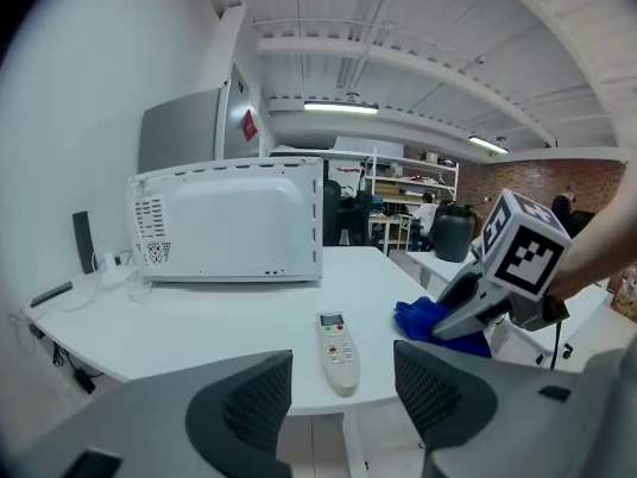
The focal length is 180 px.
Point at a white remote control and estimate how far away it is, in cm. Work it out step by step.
Position in the image: (339, 352)
Endpoints: (321, 356), (357, 352)
Apparent span = sqrt((357 - 321)**2 + (356 - 352)**2) = 36 px
True span ~ 4.3 cm
Distance = focal length * true span / apparent span = 180 * 4.3 / 36 = 21.5 cm
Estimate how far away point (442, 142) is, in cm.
342.5
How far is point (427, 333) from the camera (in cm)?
22.4
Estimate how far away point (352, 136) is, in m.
3.352
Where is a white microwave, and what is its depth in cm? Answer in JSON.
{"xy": [229, 220], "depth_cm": 28.7}
